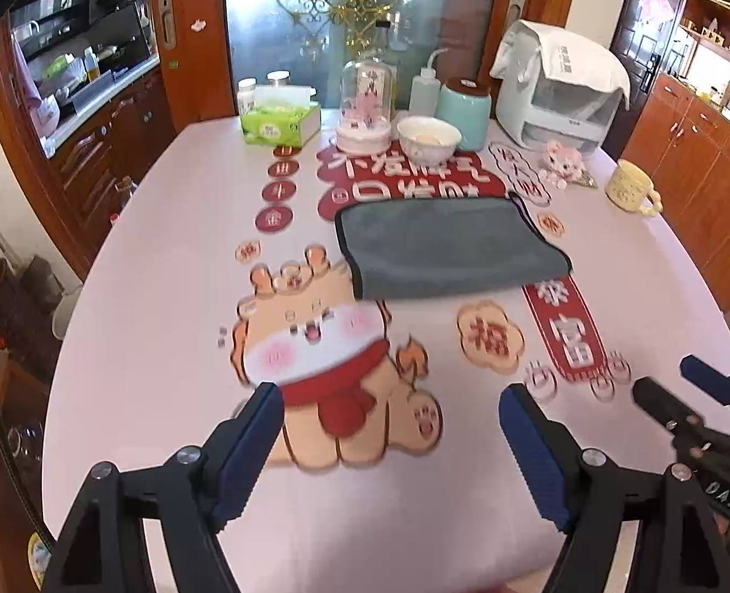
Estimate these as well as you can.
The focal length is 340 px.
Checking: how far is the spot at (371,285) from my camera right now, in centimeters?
36.6
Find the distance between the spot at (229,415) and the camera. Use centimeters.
30.1
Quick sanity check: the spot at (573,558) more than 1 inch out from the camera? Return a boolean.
true
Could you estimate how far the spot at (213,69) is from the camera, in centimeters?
59.9
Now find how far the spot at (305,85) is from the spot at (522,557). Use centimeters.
93.1
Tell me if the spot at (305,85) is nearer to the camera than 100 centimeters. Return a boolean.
true
